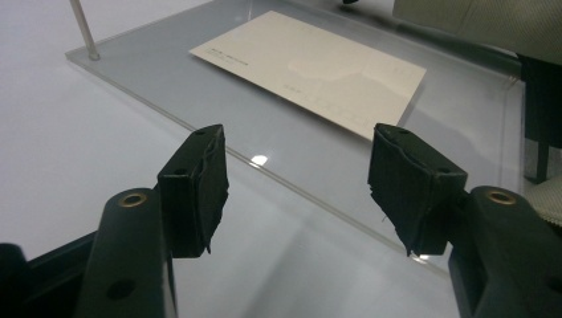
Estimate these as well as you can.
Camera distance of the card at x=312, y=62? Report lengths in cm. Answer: 27.7 cm or so.
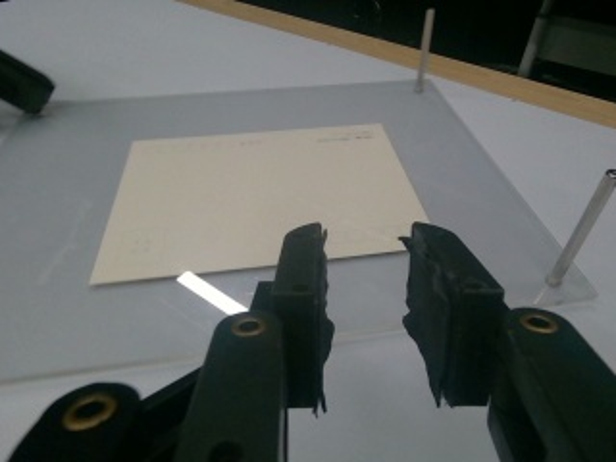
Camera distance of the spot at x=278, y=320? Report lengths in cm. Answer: 7.2 cm or so.
